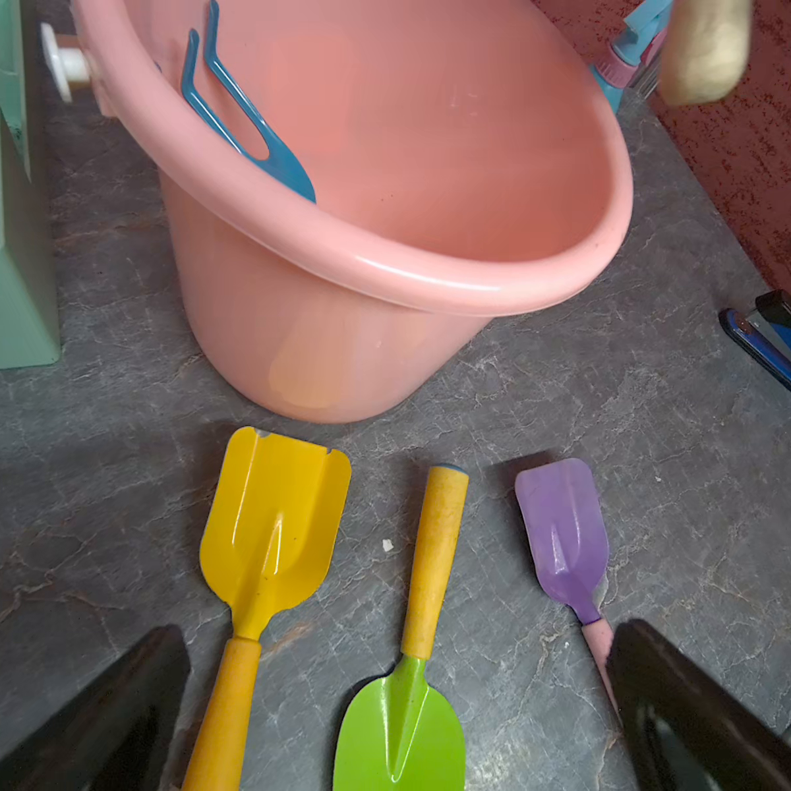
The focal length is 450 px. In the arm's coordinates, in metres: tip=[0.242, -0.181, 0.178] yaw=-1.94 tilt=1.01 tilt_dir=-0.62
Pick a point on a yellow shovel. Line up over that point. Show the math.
Yellow shovel: at (275, 520)
Spot straight below the gripper: (280, 645)
Gap right in the picture ≈ -0.011 m
Gap up in the picture ≈ 0.059 m
Picture right, in the arm's axes = (cos(yaw), sin(yaw)) = (cos(-1.94), sin(-1.94)) = (-0.361, -0.933)
Picture up, in the arm's axes = (-sin(yaw), cos(yaw)) = (0.933, -0.361)
Move = gap right × picture right + gap up × picture up = -0.011 × (-0.361, -0.933) + 0.059 × (0.933, -0.361) = (0.059, -0.011) m
Target = tip + move = (0.242, -0.181) + (0.059, -0.011) = (0.301, -0.192) m
Distance to move = √(0.059² + (-0.011)²) = 0.060 m
Lined up to begin with (within 0.02 m)? 0.060 ≥ 0.02, so no
